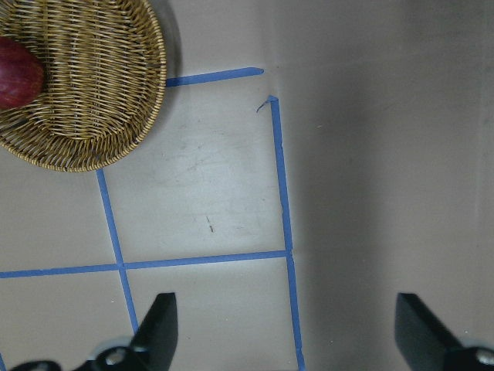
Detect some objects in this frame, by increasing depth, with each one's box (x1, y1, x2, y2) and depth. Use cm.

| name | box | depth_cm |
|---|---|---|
| red apple | [0, 36, 44, 109] | 38.7 |
| brown wicker basket | [0, 0, 166, 172] | 42.5 |

